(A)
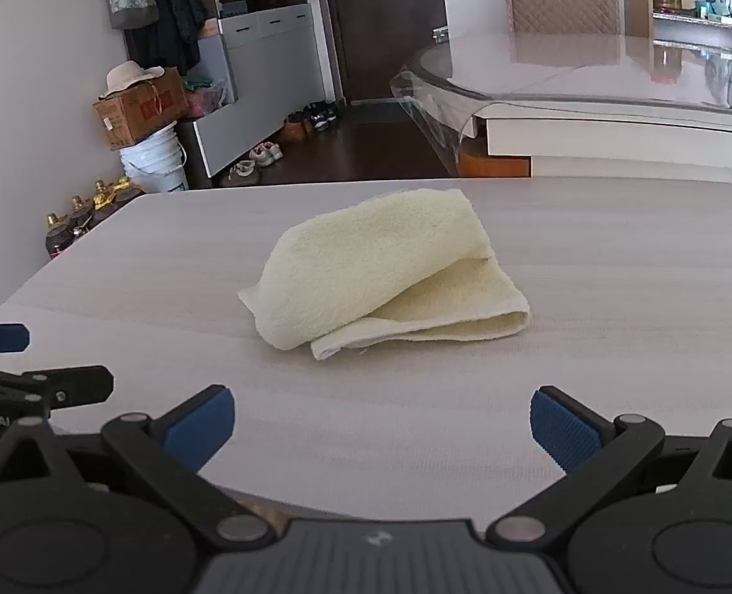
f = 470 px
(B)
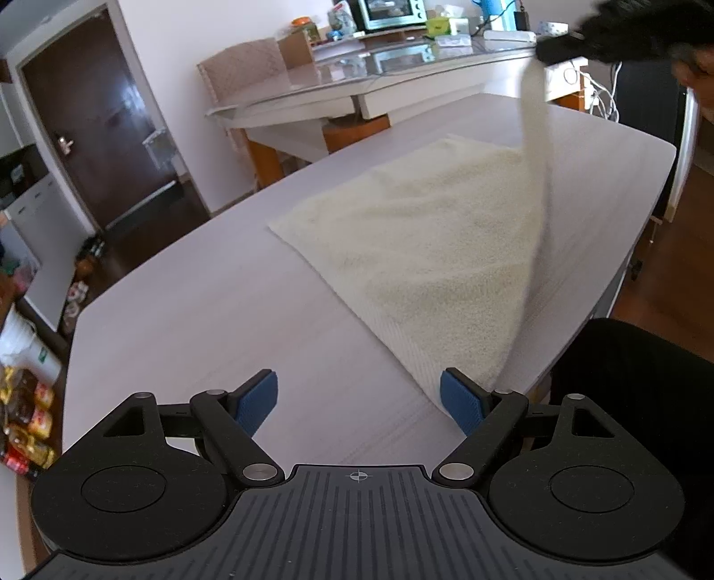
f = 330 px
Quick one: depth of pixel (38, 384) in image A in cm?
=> 17.1
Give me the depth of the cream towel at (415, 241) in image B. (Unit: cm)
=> 26.1
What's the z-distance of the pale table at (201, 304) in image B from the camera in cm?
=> 27.4
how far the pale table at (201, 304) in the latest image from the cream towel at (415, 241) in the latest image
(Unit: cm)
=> 19.1
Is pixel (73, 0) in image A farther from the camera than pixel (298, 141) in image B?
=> Yes.
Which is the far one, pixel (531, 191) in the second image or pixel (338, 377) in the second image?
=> pixel (531, 191) in the second image
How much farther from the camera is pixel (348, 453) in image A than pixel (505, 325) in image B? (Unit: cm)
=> 5.0
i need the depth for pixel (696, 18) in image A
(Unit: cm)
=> 114.8
